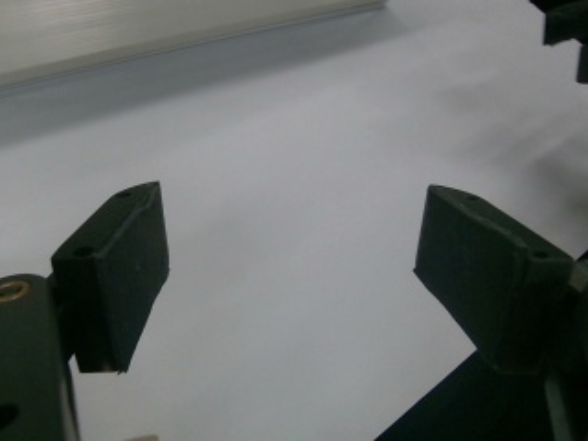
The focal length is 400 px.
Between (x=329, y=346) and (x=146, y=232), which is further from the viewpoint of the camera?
(x=329, y=346)

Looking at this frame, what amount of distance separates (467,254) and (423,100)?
30.9 cm

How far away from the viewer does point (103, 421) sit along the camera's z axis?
0.177 meters

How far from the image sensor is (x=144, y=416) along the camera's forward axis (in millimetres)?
184

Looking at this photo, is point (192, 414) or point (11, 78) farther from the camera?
point (11, 78)

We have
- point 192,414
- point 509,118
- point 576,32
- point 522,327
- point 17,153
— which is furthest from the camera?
point 509,118

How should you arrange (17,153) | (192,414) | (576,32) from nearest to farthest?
(192,414)
(17,153)
(576,32)

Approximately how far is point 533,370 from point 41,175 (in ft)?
0.821

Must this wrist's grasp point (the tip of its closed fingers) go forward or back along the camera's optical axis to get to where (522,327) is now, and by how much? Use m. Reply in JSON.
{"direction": "back", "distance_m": 0.028}

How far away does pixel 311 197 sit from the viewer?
0.277 meters

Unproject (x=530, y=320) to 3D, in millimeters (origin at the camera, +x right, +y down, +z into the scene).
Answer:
(45, 19, 79)

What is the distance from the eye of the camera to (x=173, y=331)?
20.6cm

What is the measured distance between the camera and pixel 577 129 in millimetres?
417

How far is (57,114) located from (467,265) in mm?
260

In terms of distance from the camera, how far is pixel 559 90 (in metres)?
0.443

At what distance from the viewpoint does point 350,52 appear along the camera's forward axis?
1.213 feet

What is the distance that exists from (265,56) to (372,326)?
0.763ft

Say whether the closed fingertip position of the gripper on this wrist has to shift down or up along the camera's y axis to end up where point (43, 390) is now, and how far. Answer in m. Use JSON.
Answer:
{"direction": "down", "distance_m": 0.027}

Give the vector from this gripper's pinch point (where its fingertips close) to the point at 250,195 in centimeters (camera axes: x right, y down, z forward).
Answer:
(-2.6, -1.2, 15.5)

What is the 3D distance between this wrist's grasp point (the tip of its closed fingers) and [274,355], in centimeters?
13.4

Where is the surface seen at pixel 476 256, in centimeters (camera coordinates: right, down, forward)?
(3.9, 0.8, 8.9)

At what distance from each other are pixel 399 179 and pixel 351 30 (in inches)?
6.75

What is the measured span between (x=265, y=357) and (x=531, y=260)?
0.543 ft

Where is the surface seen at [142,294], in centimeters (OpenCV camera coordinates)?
(-3.5, 1.7, 9.0)

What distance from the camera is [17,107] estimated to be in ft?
0.792

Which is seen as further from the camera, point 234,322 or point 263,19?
point 263,19

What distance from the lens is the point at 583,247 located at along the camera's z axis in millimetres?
336
